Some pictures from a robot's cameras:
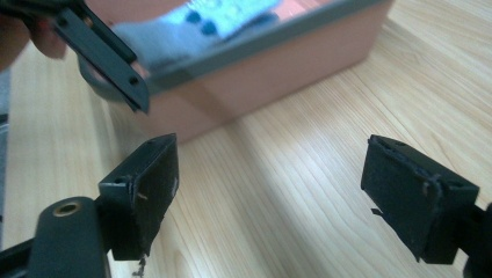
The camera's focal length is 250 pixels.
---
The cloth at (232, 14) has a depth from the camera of 20.4 cm.
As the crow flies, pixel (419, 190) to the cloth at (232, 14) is 18.8 cm.
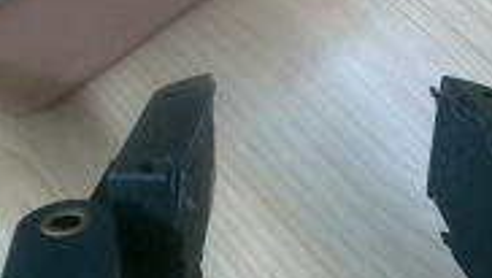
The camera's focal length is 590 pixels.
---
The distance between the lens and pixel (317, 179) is 22.8 cm.
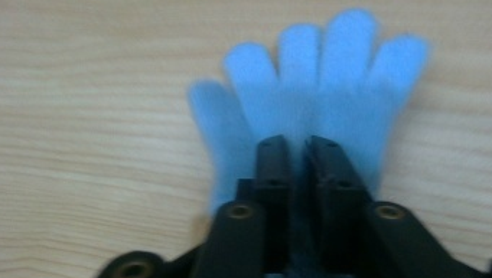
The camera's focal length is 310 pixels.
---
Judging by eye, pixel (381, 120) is 10.3 cm from the camera.
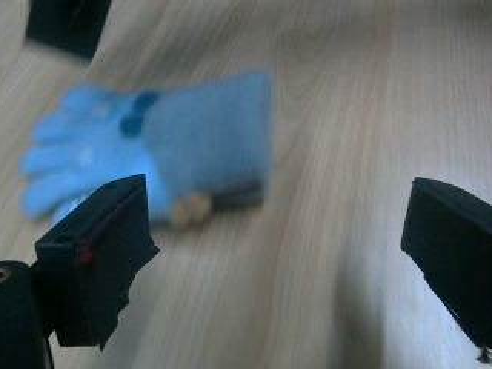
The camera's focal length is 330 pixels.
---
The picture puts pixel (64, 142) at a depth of 17.7 cm.
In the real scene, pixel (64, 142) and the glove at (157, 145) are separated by 6.4 cm, point to point.
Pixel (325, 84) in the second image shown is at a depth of 24.6 cm.
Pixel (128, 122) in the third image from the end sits 25.9 cm from the camera.
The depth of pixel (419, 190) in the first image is 6.7 cm.
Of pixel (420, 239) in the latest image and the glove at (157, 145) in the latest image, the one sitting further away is the glove at (157, 145) in the latest image.
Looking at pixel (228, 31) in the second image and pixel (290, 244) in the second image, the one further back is pixel (228, 31) in the second image.
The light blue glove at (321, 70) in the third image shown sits 12.3 cm from the camera.
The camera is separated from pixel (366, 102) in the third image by 10.8 cm.
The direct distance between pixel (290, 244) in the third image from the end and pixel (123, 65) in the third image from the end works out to 11.8 cm.
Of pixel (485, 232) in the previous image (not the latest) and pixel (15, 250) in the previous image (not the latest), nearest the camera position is pixel (485, 232) in the previous image (not the latest).
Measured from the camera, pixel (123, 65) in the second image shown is 27.5 cm away.
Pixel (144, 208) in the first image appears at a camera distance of 6.6 cm.
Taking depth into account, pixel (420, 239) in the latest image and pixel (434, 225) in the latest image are 0.8 cm apart.
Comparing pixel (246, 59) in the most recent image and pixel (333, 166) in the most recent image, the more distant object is pixel (246, 59) in the most recent image.
